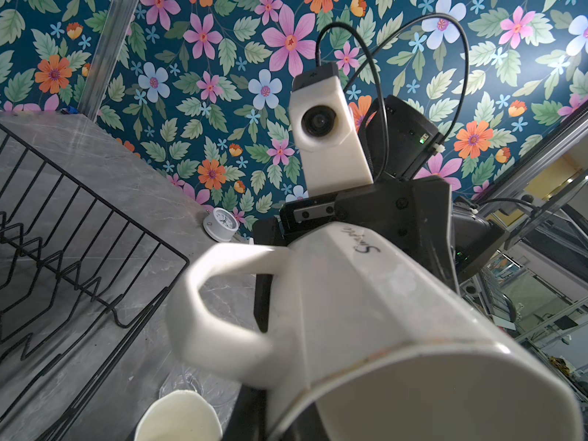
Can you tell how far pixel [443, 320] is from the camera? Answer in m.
0.062 m
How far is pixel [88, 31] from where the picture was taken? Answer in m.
0.545 m
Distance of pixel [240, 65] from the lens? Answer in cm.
62.5 cm
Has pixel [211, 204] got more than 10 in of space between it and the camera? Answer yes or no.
yes
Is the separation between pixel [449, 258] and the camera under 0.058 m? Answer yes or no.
no
